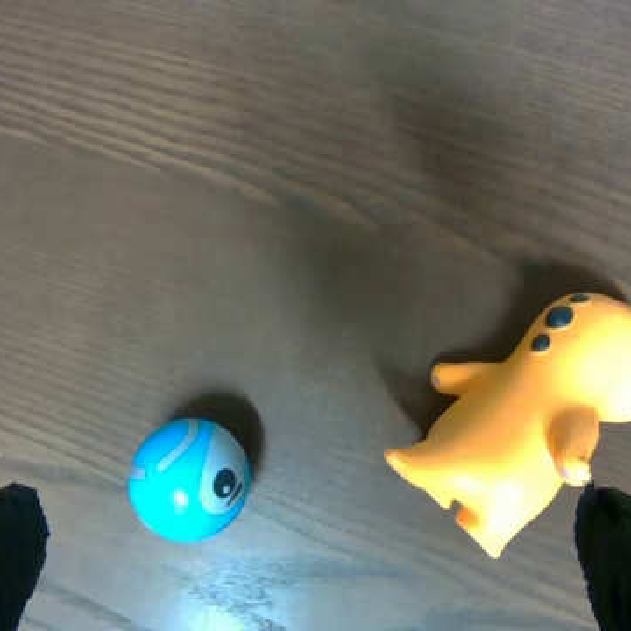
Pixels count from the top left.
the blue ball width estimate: 5.7 cm
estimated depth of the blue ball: 26.1 cm
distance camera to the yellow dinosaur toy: 25.7 cm
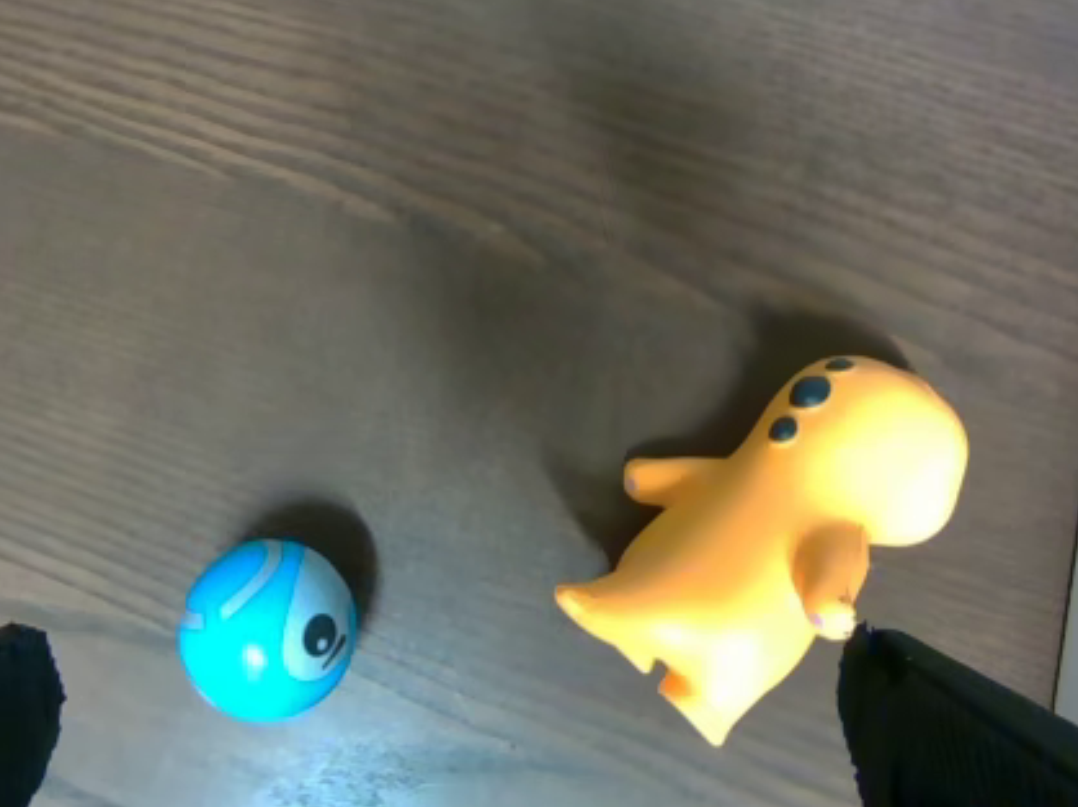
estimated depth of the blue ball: 26.1 cm
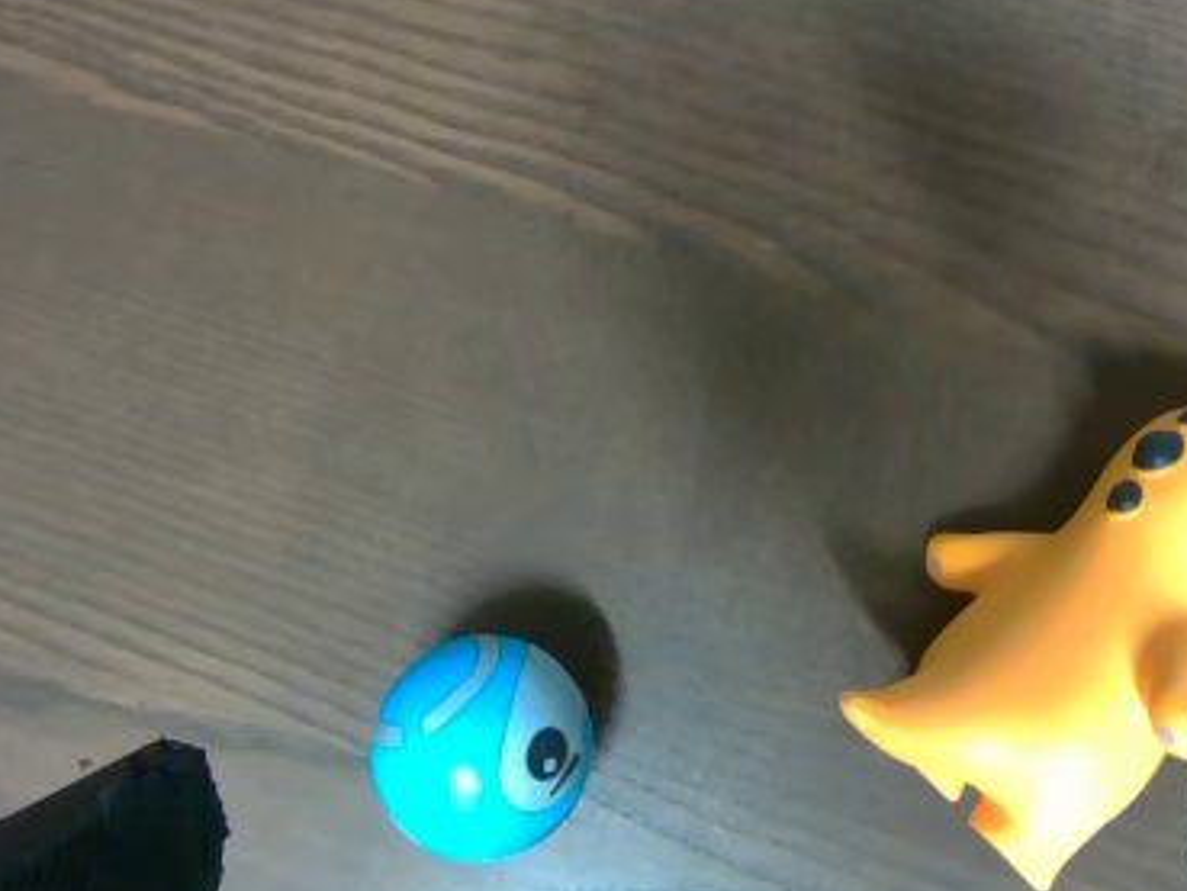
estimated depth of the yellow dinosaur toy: 25.8 cm
